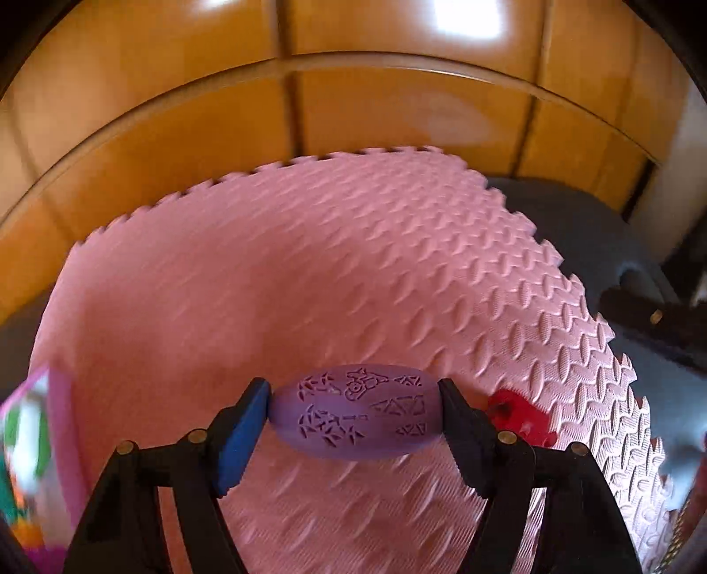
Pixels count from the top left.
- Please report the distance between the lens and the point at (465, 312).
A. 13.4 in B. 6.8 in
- B
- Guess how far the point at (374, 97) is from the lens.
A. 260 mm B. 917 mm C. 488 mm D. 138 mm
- A
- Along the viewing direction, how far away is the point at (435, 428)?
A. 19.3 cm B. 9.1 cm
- B
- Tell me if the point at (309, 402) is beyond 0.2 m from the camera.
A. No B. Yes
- A
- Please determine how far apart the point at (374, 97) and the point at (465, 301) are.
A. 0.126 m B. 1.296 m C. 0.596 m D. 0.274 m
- D
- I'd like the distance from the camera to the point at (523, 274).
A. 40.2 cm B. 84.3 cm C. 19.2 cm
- C
